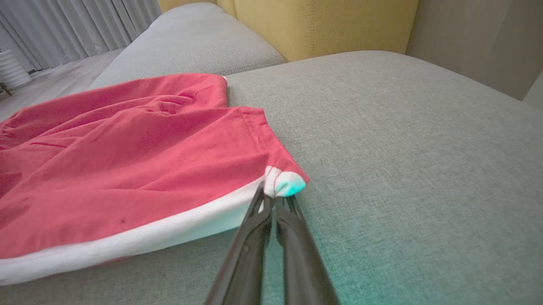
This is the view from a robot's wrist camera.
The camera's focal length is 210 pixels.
For the point at (434, 250) versus the point at (114, 174), closer to the camera is the point at (434, 250).
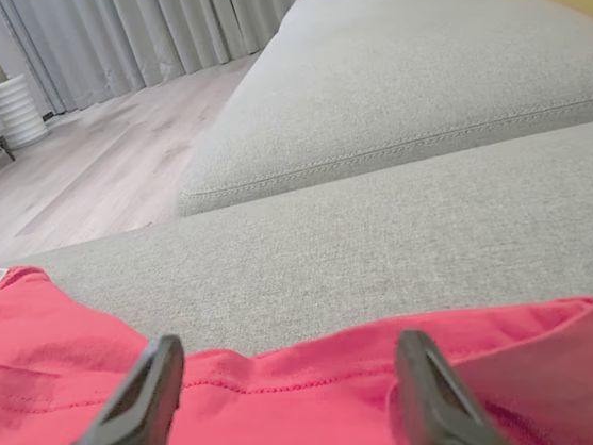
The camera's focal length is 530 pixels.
For the point at (14, 51) versus the point at (478, 276), closer to the camera is the point at (478, 276).
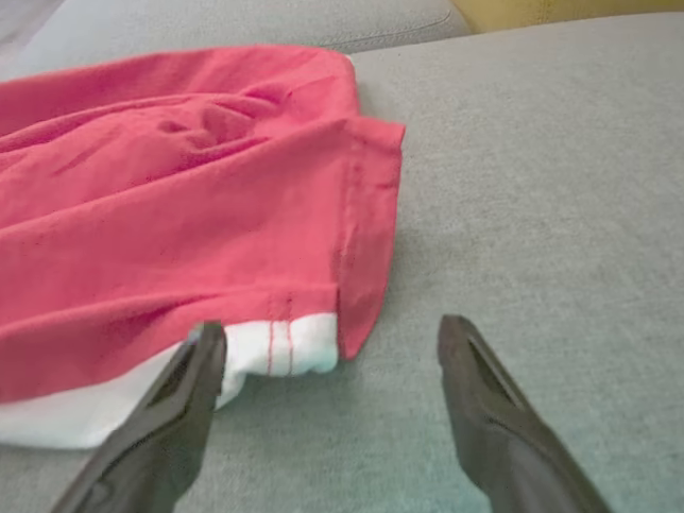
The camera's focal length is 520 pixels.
For the point at (601, 132) versus the point at (244, 283), closer to the camera is the point at (244, 283).
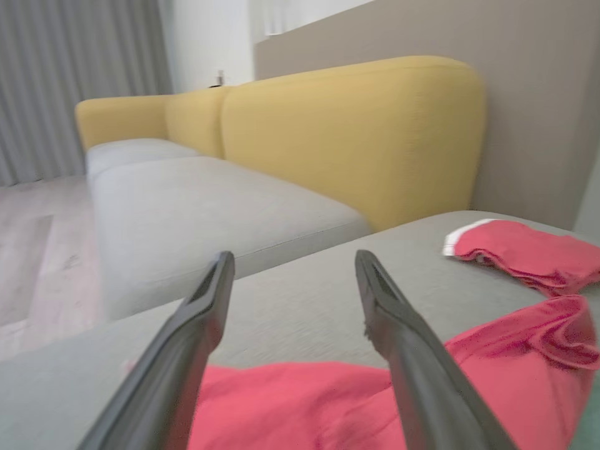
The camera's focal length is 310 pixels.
For the point at (206, 105) versus the point at (422, 212), closer to the camera is the point at (422, 212).
